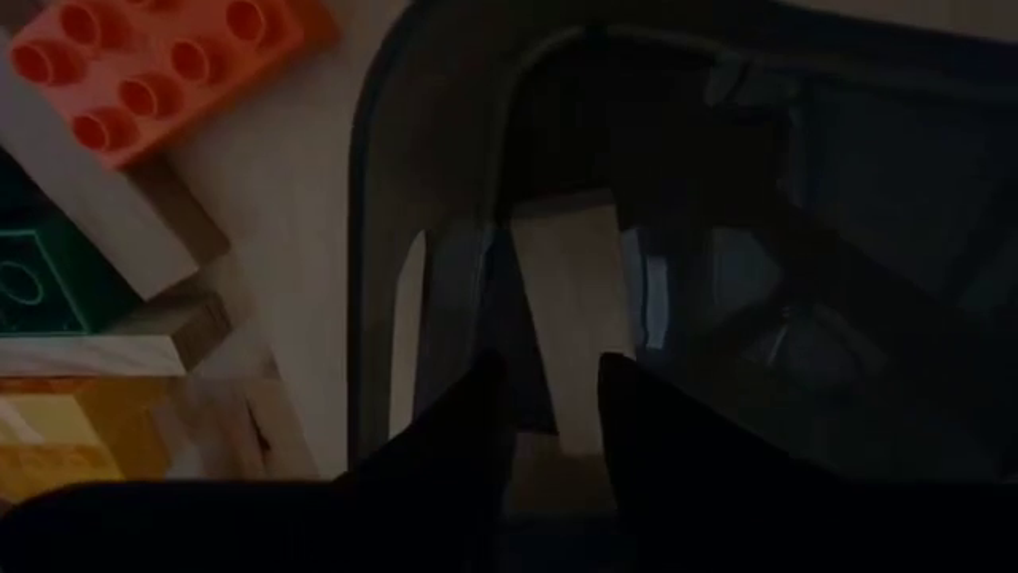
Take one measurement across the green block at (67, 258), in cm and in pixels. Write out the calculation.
Actual size ≈ 3.3 cm
Opposite edges: (66, 218), (70, 332)
Size in the image = √((70 - 66)² + (332 - 218)²) = 114 px
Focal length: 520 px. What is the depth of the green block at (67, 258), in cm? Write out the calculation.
Depth = focal length × actual size / size in the image = 520 × 3.3 / 114 = 15.1 cm
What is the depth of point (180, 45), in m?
0.112
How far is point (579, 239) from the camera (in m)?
0.134
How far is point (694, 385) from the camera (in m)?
0.167
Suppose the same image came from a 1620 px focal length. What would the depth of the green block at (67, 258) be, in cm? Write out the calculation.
Depth = focal length × actual size / size in the image = 1620 × 3.3 / 114 = 46.9 cm
